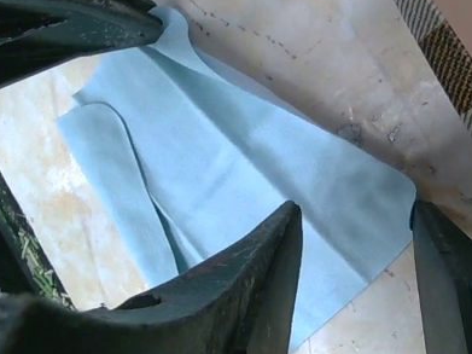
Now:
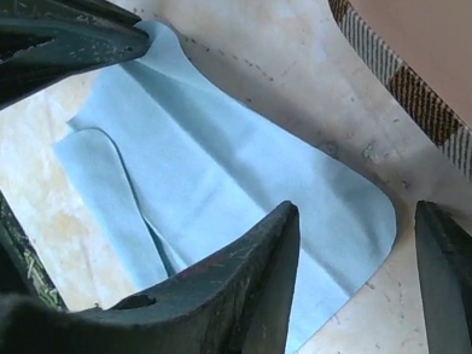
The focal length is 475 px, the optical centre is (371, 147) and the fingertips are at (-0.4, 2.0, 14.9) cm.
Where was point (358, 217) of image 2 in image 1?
[379, 203]
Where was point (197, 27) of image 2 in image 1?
[216, 0]
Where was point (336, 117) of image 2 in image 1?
[361, 99]
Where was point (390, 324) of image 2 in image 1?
[409, 313]
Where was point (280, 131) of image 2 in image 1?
[299, 113]
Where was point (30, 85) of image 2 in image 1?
[36, 63]
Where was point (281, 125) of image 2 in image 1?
[301, 107]
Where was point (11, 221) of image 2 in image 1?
[6, 199]
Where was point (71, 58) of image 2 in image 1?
[81, 40]
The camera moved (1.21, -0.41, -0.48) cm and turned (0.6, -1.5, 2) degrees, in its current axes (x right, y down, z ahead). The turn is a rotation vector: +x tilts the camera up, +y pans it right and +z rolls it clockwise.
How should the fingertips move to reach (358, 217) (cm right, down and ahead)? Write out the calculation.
In image 1: (379, 203)
Lens distortion: small
Without the rotation = (379, 203) rotated by (-0.6, 1.5, -2) degrees = (394, 208)
Parallax in x = 394 - 358 = 36 px
Pixels from centre = 394 - 371 = 23 px
Depth = (focal length * move right - pixels from centre * move ahead) / parallax = (475 * 1.21 - 23 * (-0.48)) / 36 = (574.75 - (-11.04)) / 36 = 585.79 / 36 = 16.3 cm
Right of the camera = (x - centre x) * depth / focal length = (358 - 371) * 16.3 / 475 = -0.4 cm
Down from the camera = (y - centre y) * depth / focal length = (217 - 147) * 16.3 / 475 = 2.4 cm
Offset = (right, down, depth) - fingertips = (-0.4, 2.4, 16.3) - (-0.4, 2.0, 14.9) = (0.0, 0.4, 1.4) cm
Would the fingertips close on that exact spot? maybe
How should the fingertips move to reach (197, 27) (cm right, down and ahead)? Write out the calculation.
In image 1: (216, 0)
Lens distortion: small
Without the rotation = (216, 0) rotated by (-0.6, 1.5, -2) degrees = (225, 12)
Parallax in x = 225 - 197 = 28 px
Pixels from centre = 225 - 371 = -146 px
Depth = (focal length * move right - pixels from centre * move ahead) / parallax = (475 * 1.21 - (-146) * (-0.48)) / 28 = (574.75 - 70.08) / 28 = 504.67 / 28 = 18.0 cm
Right of the camera = (x - centre x) * depth / focal length = (197 - 371) * 18.0 / 475 = -6.6 cm
Down from the camera = (y - centre y) * depth / focal length = (27 - 147) * 18.0 / 475 = -4.5 cm
Offset = (right, down, depth) - fingertips = (-6.6, -4.5, 18.0) - (-0.4, 2.0, 14.9) = (-6.2, -6.5, 3.1) cm
Would the fingertips close on that exact spot? no
